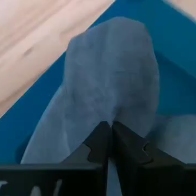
[request] up or down, gripper frame, gripper line to the grey knit hat at <109, 76>, how far
In centimetres, please. Positive means down.
[reply] -2.8
[request] How far in the gripper's pointing direction does the grey knit hat at <109, 76> lie beyond the fingertips in centimetres?
[reply] 2.9
